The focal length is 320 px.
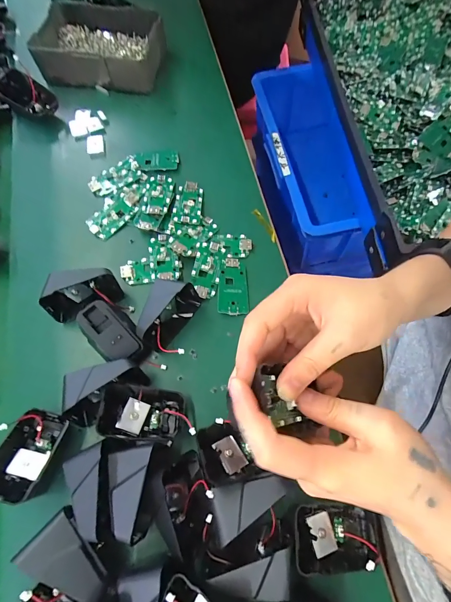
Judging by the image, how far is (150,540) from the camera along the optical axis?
262 millimetres

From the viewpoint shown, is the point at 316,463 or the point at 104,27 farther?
the point at 104,27

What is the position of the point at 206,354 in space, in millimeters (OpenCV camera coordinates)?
(-19, 54, 317)

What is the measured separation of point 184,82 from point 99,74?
0.377 feet

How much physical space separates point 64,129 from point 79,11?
0.622ft

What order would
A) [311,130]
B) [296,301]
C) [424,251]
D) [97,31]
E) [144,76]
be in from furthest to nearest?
[311,130] > [97,31] > [144,76] > [424,251] > [296,301]

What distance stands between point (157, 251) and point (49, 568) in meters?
0.28

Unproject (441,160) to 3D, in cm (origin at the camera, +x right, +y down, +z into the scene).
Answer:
(34.8, -22.4, 50.5)

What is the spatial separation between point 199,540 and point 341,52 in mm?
728

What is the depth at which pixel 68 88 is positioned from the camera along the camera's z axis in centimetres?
47.9

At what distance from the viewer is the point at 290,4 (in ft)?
2.37

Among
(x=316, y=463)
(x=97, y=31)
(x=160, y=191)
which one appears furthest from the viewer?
(x=97, y=31)

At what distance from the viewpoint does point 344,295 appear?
0.20 m

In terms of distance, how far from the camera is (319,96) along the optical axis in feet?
2.28

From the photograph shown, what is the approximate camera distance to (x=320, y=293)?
210 mm

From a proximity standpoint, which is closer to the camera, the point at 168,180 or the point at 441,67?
the point at 168,180

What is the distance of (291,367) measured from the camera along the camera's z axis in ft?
0.66

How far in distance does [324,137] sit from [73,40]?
1.762 feet

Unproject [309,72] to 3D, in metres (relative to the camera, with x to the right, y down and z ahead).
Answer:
(0.169, -0.452, 0.645)

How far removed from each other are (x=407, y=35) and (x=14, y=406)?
81.0cm

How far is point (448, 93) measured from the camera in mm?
524

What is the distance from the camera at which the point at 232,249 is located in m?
0.36

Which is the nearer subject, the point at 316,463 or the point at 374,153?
the point at 316,463
